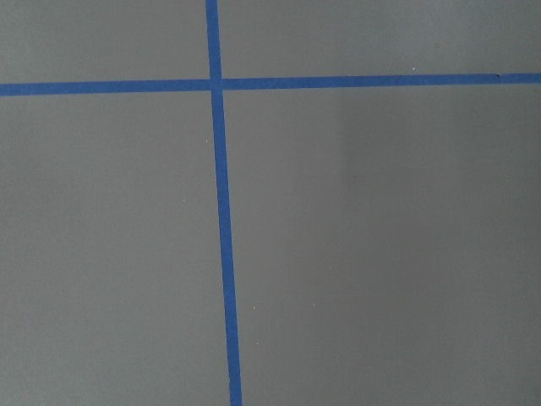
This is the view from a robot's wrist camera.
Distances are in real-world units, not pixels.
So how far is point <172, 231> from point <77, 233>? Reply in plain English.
Close to 7.8 centimeters.
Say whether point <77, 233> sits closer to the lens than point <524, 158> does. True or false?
true
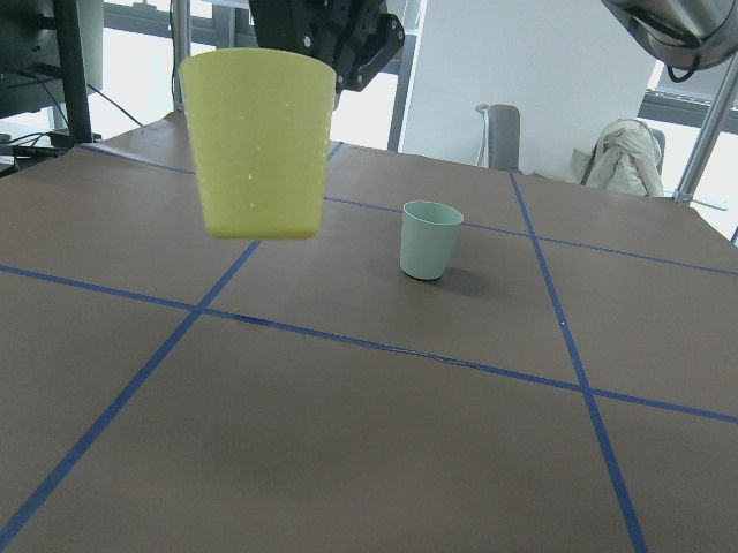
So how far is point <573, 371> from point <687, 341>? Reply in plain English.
Close to 20.0 centimeters.
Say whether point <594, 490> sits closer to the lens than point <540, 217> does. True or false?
true
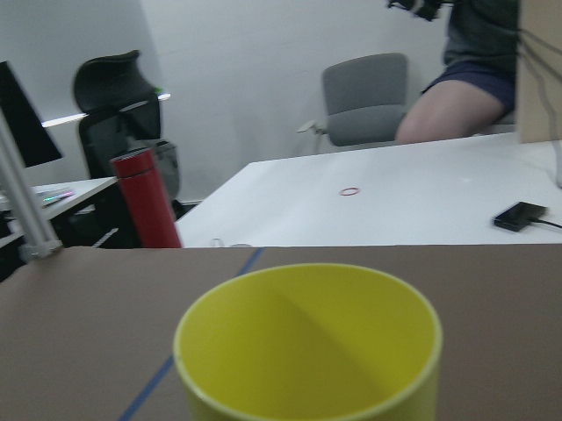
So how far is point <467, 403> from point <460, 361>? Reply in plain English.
Close to 3.5 centimeters.
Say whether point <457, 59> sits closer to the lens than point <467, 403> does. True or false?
false
